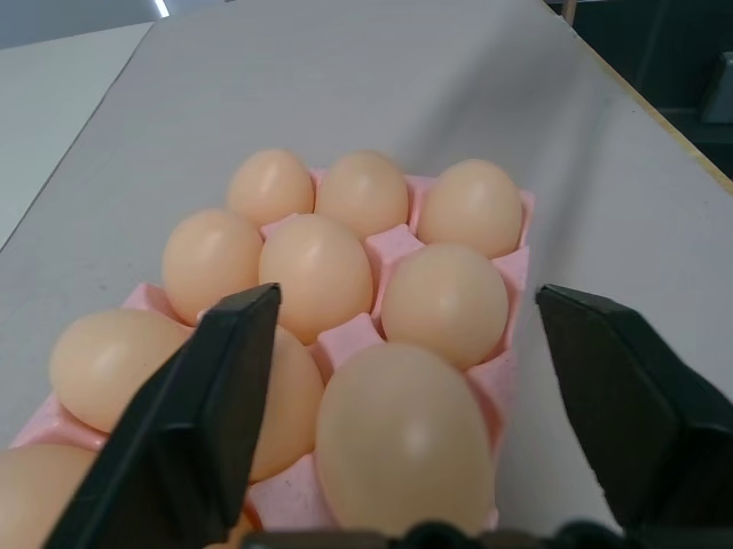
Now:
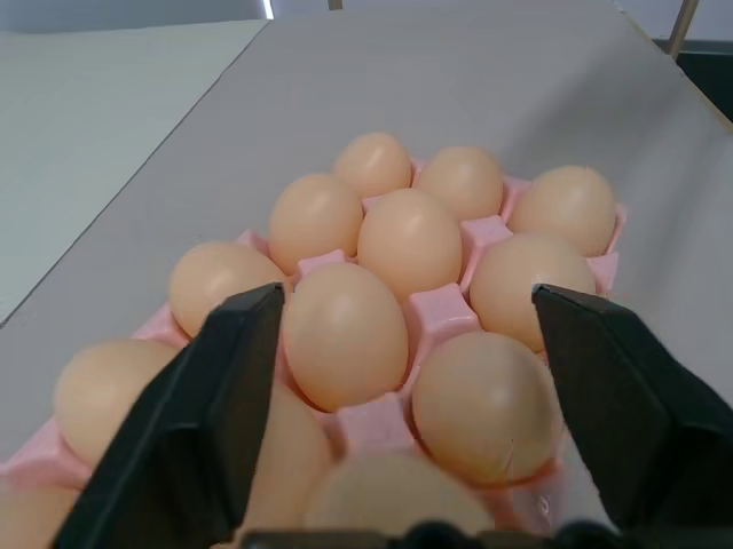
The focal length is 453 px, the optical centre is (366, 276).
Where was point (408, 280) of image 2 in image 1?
[315, 318]
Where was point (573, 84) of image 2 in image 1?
[474, 57]
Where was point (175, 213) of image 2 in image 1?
[71, 263]
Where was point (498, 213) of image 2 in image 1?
[406, 220]
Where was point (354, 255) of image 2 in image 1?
hidden
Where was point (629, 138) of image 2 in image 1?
[533, 110]
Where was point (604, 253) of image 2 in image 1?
[515, 248]
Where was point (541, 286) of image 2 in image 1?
on the gripper
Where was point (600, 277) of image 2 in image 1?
[511, 278]
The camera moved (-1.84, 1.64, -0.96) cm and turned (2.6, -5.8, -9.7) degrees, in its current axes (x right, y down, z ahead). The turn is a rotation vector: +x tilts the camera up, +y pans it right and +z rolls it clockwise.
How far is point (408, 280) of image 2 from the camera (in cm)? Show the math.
Match in image 1: (315, 318)
Lens distortion: small
With the camera's turn undone = (315, 318) rotated by (-2.6, 5.8, 9.7) degrees = (353, 333)
Parallax in x = 353 - 408 = -55 px
Pixels from centre = 353 - 366 = -13 px
Depth = (focal length * move right - pixels from centre * move ahead) / parallax = (453 * (-1.84) - (-13) * (-0.96)) / (-55) = (-833.52 - 12.48) / (-55) = -846 / (-55) = 15.4 cm
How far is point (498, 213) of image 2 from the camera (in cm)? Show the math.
Match in image 1: (406, 220)
Lens distortion: small
With the camera's turn undone = (406, 220) rotated by (-2.6, 5.8, 9.7) degrees = (460, 252)
Parallax in y = 252 - 213 = 39 px
Pixels from centre = 252 - 276 = -24 px
Depth = (focal length * move down - pixels from centre * move ahead) / parallax = (453 * 1.64 - (-24) * (-0.96)) / 39 = (742.92 - 23.04) / 39 = 719.88 / 39 = 18.5 cm
